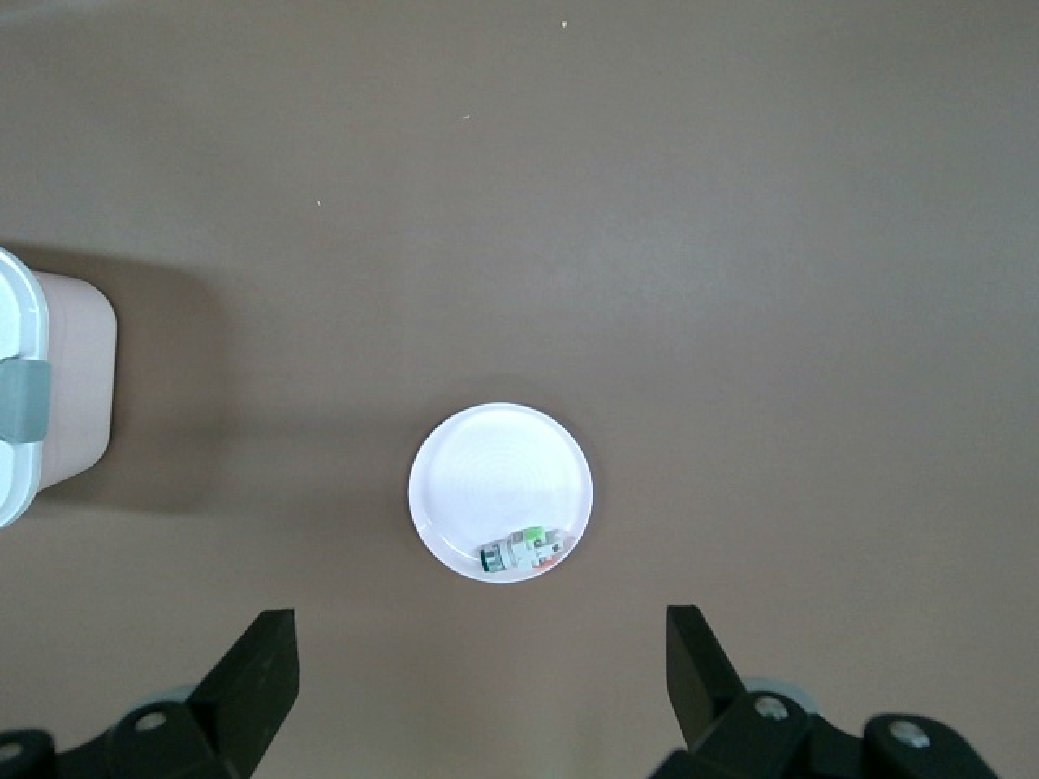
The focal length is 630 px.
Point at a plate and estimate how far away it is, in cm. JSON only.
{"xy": [499, 471], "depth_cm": 64.2}
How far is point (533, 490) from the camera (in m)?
0.64
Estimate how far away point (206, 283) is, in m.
0.63
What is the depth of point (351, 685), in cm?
66.6
